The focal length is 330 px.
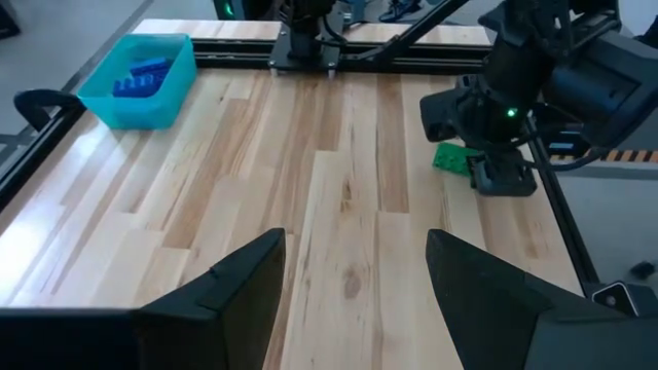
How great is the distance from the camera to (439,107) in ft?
1.20

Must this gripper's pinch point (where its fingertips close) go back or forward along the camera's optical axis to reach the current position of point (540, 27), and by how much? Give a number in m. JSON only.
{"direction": "forward", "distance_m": 0.155}

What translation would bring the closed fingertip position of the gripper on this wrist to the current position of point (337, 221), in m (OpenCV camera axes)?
(-0.002, 0.023, 0.310)

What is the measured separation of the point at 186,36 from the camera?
583 millimetres

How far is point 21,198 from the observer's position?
0.45 meters

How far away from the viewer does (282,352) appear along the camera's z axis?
32.9 centimetres

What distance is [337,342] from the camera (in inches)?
13.12

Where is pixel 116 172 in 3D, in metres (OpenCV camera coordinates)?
(-0.312, -0.023, 0.481)

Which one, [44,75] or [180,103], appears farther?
[44,75]

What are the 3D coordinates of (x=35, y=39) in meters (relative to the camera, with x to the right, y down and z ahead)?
(-2.226, -1.118, 2.485)

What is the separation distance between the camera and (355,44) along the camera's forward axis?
0.63 meters

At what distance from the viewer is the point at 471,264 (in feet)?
0.26

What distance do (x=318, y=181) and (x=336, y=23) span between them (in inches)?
13.84

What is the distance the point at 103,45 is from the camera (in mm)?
2408

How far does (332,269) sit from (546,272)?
0.786ft

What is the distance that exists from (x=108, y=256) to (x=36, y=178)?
20.1 cm

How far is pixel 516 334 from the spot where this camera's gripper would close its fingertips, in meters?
0.05

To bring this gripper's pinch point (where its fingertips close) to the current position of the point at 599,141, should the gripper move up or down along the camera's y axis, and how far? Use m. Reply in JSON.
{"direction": "up", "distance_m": 0.058}

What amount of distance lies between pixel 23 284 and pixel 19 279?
11 millimetres

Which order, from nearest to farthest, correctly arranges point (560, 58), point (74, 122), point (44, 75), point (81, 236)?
point (560, 58) < point (81, 236) < point (74, 122) < point (44, 75)

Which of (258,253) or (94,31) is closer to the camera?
(258,253)

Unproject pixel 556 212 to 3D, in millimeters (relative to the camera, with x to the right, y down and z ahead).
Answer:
(283, 30, 415)

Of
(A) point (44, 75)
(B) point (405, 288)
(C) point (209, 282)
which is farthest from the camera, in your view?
(A) point (44, 75)

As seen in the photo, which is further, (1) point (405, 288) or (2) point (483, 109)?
(1) point (405, 288)

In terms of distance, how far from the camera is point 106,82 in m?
0.54

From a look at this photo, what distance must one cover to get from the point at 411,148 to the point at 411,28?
0.694ft

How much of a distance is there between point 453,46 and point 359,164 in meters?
0.33
